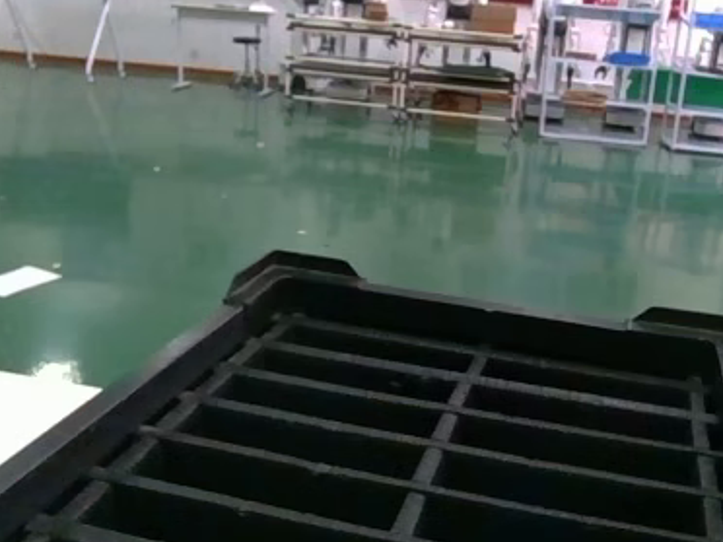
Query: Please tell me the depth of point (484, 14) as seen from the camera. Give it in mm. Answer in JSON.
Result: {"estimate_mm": 5841}
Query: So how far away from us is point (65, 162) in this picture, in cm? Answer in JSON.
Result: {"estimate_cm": 450.2}
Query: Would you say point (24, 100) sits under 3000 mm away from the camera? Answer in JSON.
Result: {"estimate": false}
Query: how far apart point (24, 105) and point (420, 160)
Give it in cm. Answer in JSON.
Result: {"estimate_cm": 300.3}
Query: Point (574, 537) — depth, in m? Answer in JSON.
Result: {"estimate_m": 0.349}
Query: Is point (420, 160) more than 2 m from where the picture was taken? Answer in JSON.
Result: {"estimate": true}
